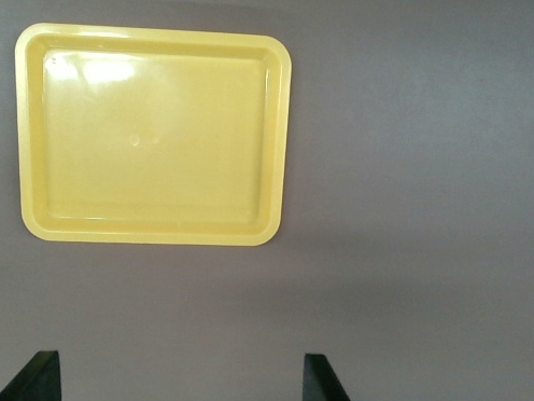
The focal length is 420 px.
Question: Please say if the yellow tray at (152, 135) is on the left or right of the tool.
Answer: left

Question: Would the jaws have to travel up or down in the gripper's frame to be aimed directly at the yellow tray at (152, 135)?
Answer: up

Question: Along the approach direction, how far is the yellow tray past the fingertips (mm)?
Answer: 397 millimeters

